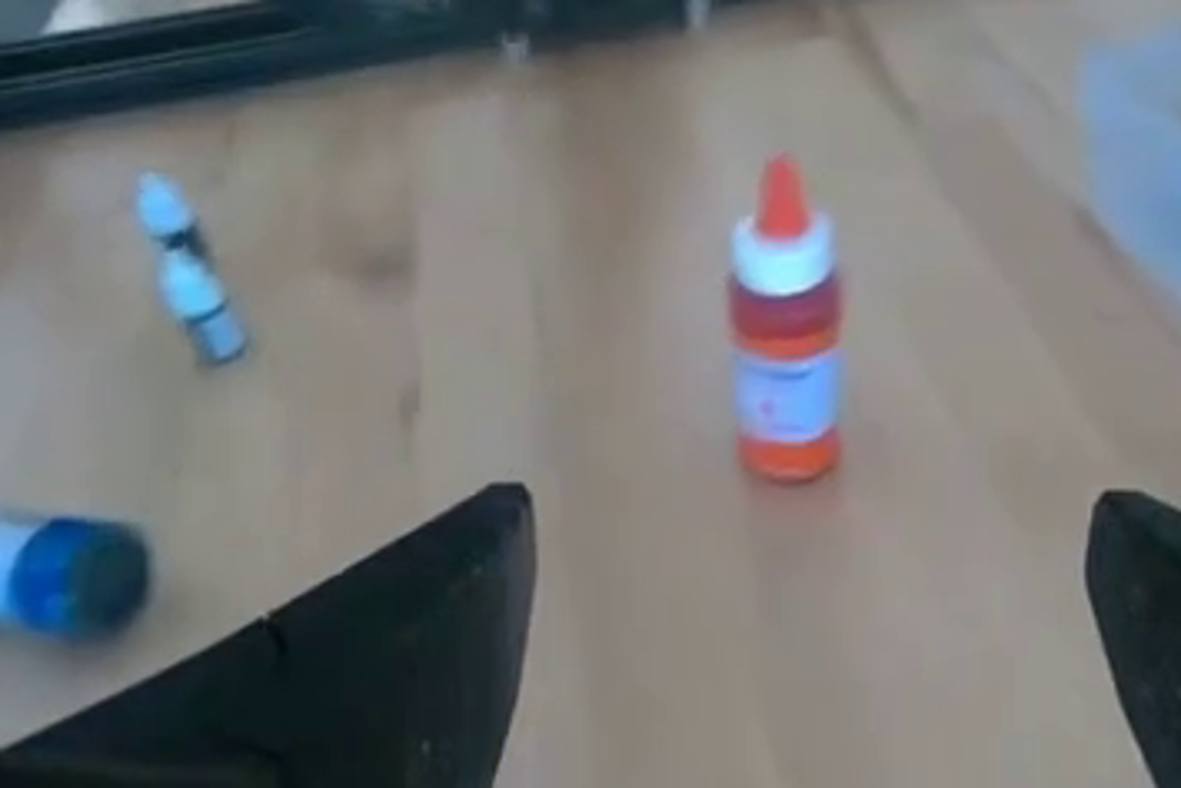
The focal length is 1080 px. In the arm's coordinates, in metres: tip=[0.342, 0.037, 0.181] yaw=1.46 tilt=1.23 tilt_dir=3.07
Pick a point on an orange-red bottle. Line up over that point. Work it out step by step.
Orange-red bottle: pixel (783, 374)
Where the gripper would land: below the image
Error right in the image ≈ -0.002 m
Error up in the image ≈ 0.183 m
Image right, in the arm's axes = (cos(yaw), sin(yaw)) = (cos(1.46), sin(1.46)) = (0.111, 0.994)
Image up, in the arm's axes = (-sin(yaw), cos(yaw)) = (-0.994, 0.111)
Move = error right × image right + error up × image up = -0.002 × (0.111, 0.994) + 0.183 × (-0.994, 0.111) = (-0.182, 0.018) m
Target = tip + move = (0.342, 0.037) + (-0.182, 0.018) = (0.160, 0.055) m
Length of the move = √((-0.182)² + 0.018²) = 0.183 m
Lined up to begin with (within 0.02 m)? 0.183 ≥ 0.02, so no
